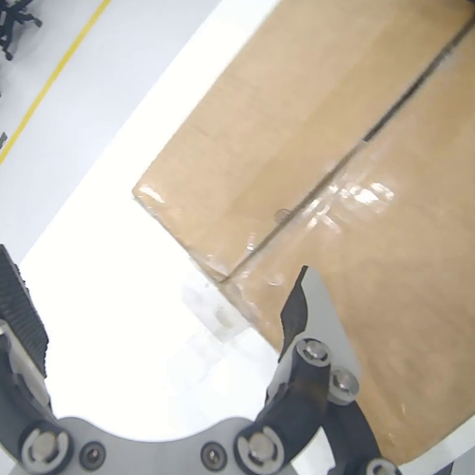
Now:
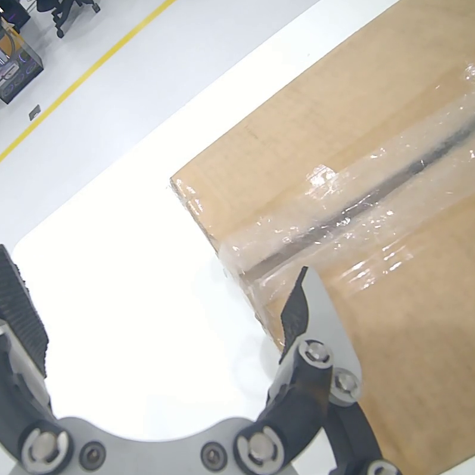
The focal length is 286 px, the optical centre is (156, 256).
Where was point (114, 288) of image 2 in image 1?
[114, 301]
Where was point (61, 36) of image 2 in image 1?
[10, 58]
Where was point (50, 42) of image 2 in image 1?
[1, 67]
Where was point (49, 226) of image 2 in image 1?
[39, 255]
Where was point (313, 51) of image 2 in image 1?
[253, 26]
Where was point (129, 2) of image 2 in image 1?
[69, 9]
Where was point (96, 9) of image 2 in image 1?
[38, 24]
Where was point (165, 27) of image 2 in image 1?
[110, 26]
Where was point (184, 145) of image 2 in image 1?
[149, 147]
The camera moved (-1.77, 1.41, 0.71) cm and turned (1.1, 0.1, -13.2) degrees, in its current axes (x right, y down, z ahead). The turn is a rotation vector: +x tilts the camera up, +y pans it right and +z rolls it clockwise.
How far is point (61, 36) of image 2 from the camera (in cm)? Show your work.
Same point in image 1: (10, 58)
Lens distortion: too large to triangulate
Depth ~ 243.2 cm
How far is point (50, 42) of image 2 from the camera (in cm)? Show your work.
Same point in image 1: (1, 67)
Lens distortion: too large to triangulate
Depth ~ 253.4 cm
